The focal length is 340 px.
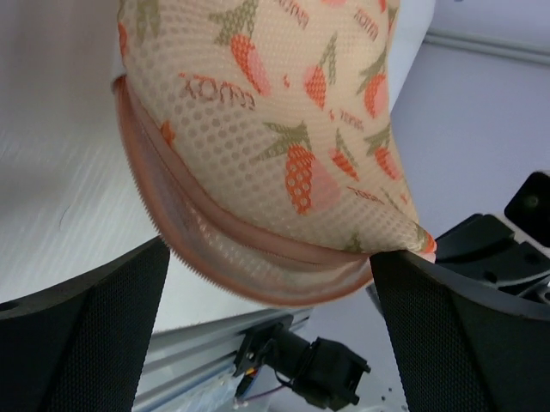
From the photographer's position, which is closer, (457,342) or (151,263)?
(457,342)

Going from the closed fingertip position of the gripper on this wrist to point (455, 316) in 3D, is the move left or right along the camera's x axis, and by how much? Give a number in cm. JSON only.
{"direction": "right", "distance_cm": 4.8}

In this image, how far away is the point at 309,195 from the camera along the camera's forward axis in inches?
4.22

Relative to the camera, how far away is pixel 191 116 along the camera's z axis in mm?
94

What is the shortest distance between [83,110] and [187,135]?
2.97 inches

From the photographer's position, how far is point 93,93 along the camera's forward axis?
14.1cm

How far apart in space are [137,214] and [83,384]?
0.119m

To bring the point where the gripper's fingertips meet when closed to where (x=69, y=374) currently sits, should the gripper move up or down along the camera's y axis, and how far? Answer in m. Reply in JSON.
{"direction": "down", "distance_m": 0.021}

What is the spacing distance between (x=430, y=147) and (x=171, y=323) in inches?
29.41

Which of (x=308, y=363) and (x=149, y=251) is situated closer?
(x=149, y=251)

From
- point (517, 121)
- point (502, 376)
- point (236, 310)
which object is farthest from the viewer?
point (517, 121)

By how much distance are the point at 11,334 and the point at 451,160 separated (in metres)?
0.870

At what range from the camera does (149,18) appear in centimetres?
9.4

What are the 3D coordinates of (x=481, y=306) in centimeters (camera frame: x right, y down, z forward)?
(4.6, 2.2, 7.5)

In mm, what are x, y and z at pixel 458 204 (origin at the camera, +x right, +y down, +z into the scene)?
(415, -7, 762)

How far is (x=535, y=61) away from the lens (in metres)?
0.761

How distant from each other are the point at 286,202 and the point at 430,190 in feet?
2.544

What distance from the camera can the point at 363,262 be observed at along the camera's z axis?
126 millimetres

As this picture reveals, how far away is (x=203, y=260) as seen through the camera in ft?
0.345

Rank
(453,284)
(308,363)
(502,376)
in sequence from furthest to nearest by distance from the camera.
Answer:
(308,363) → (453,284) → (502,376)

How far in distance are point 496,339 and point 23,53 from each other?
0.161m

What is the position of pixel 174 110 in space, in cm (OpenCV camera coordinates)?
(-2.8, -2.7, 9.4)

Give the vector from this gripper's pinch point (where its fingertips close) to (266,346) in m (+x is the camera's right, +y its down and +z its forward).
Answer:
(-0.010, 0.181, 0.335)

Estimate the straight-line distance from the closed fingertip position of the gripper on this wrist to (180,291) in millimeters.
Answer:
140

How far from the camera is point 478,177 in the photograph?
759mm

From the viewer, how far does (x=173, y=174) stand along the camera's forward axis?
0.097 meters

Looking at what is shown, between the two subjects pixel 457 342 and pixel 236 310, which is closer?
pixel 457 342
